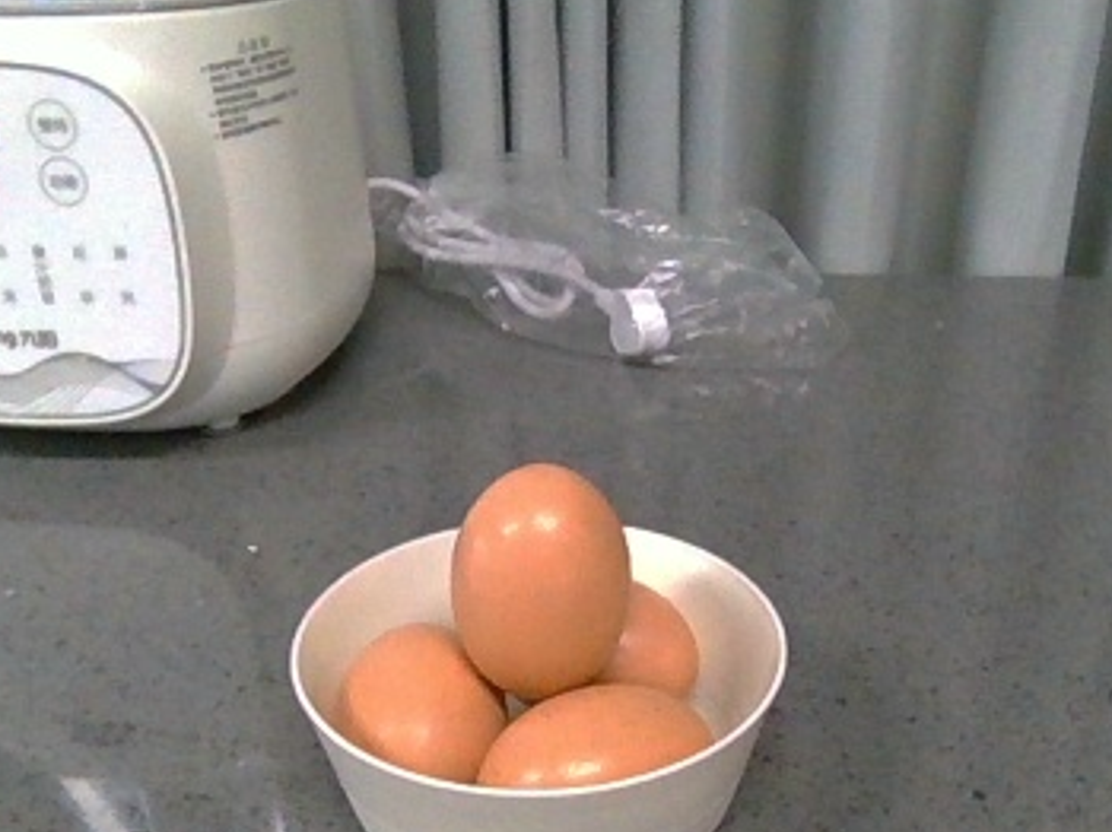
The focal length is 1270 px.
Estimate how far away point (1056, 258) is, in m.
0.712
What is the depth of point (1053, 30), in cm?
64.4
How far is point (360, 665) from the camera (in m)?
0.307
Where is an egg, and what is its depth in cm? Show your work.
Location: (544, 563)
Endpoints: (541, 465), (541, 697)
Size in pixels = 697 − 465 = 232 px
Real size ≈ 5.3 cm
Distance = focal length × real size ÷ size in pixels = 1270 × 5.3 ÷ 232 = 29.0 cm
